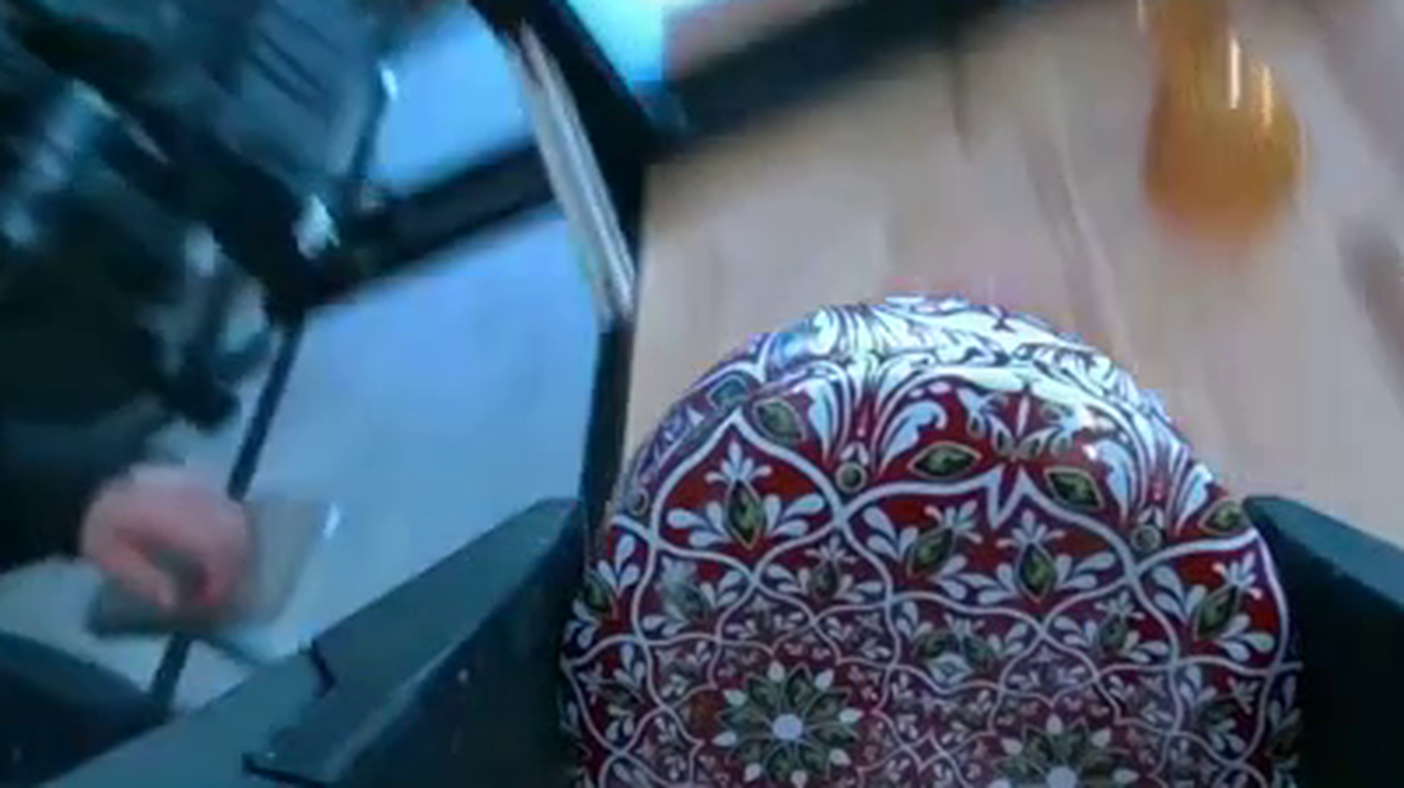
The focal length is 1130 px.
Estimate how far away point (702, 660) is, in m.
0.085
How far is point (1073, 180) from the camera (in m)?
0.514
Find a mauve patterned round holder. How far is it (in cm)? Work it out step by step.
Location: (929, 660)
Edge pixels: (568, 635), (1286, 635)
Size in pixels = 1286 - 568 = 718 px
Actual size ≈ 5.5 cm
Distance from the camera = focal length · actual size / size in pixels = 1130 · 5.5 / 718 = 8.7 cm
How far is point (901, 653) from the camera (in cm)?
8.4
